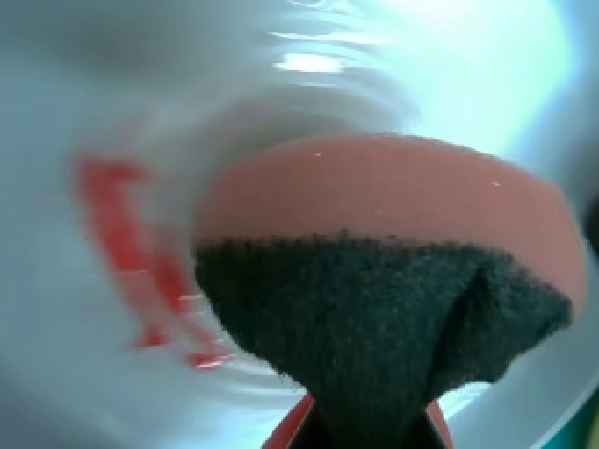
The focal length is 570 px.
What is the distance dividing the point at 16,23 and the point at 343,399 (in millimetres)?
108

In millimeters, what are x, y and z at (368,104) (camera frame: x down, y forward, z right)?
(-30, 142, 17)

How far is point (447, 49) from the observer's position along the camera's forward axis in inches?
5.48

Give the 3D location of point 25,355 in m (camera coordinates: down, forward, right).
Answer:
(0.033, 0.154, -0.069)

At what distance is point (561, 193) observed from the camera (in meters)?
0.153

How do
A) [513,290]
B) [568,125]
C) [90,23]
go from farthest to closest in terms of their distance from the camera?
[568,125], [90,23], [513,290]

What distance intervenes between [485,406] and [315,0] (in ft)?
0.405

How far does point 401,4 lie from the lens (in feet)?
0.440

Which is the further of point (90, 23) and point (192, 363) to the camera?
point (192, 363)

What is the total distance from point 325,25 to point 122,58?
4.7 cm

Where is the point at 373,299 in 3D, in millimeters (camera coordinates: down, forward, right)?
(9, 66, 9)

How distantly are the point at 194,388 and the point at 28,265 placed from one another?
53 mm

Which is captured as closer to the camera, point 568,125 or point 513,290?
point 513,290

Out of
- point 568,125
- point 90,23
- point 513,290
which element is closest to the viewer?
point 513,290

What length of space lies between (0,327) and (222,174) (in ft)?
0.221

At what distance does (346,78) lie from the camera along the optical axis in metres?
0.139

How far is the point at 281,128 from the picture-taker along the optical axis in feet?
0.465

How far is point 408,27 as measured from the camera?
0.136 meters

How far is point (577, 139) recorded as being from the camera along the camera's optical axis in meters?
0.151

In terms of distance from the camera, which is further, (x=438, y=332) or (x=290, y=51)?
(x=290, y=51)

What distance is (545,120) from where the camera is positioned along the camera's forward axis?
148mm

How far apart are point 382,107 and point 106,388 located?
0.340 feet

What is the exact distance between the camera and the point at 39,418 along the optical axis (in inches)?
6.27
